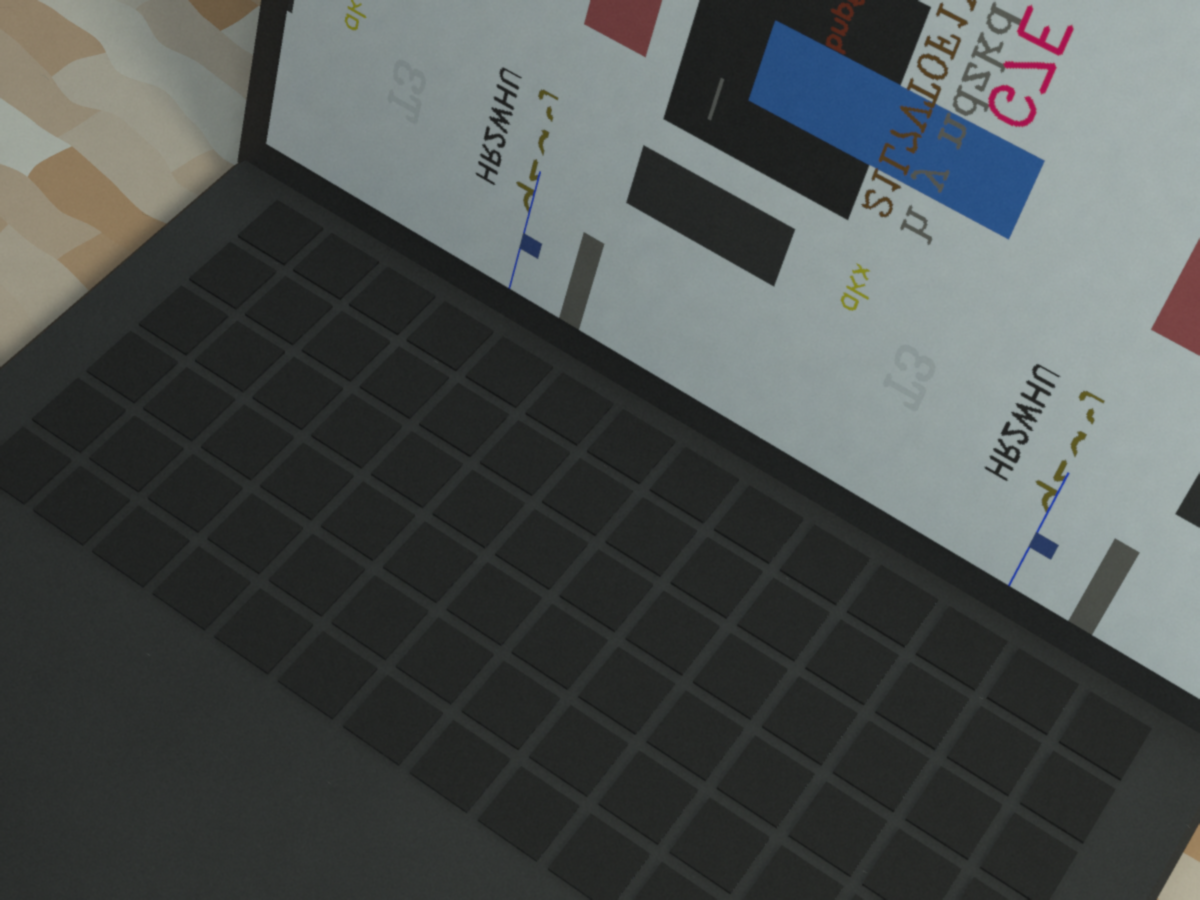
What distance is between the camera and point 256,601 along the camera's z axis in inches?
17.78

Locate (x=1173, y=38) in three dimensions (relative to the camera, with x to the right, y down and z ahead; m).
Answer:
(0.112, -0.081, 0.379)

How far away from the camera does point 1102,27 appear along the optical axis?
1.265 feet

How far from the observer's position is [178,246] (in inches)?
20.18

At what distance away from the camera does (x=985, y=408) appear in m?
0.440

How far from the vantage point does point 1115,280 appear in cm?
40.9

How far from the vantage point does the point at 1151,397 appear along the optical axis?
416 millimetres

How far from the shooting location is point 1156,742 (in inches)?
17.58

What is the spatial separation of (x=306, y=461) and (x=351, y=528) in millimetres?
23

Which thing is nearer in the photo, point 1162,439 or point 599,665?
point 1162,439

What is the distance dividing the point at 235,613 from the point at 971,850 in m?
0.175

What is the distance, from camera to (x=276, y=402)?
1.589 ft

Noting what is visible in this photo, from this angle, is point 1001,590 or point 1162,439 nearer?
point 1162,439

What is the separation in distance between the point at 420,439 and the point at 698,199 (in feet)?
0.300

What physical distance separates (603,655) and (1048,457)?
11.1 centimetres

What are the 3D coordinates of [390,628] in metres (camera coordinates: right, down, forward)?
(-0.049, 0.041, 0.450)

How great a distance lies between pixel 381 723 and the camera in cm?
43.6

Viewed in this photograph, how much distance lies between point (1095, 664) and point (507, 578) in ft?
0.459

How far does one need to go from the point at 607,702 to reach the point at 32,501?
14.7cm

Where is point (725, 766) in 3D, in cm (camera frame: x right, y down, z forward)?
(2.8, 7.1, 43.6)
